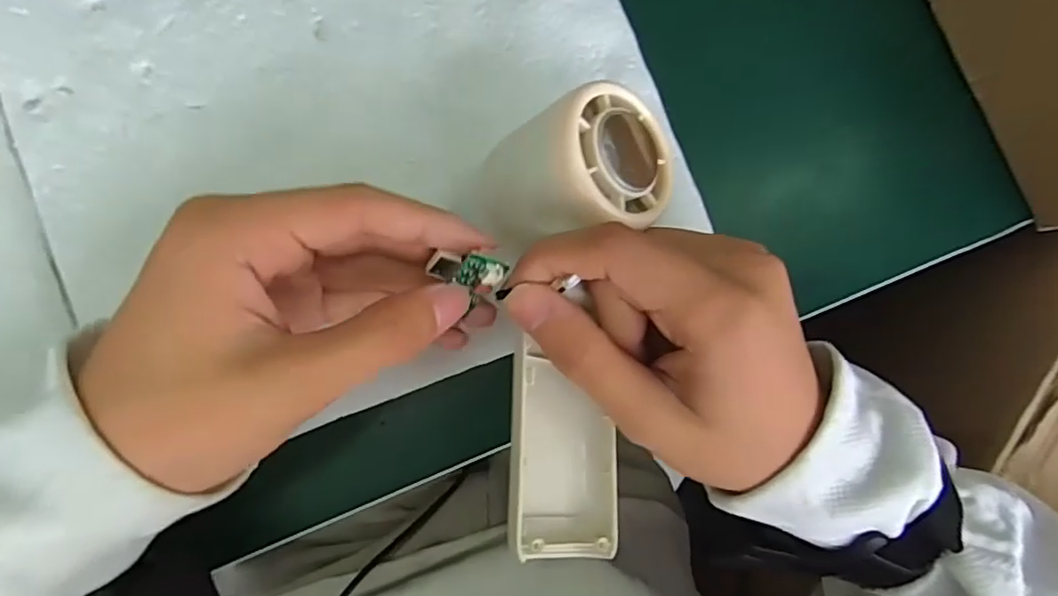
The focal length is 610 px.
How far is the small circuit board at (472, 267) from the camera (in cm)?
20.7
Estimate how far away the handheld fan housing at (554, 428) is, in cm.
21.6
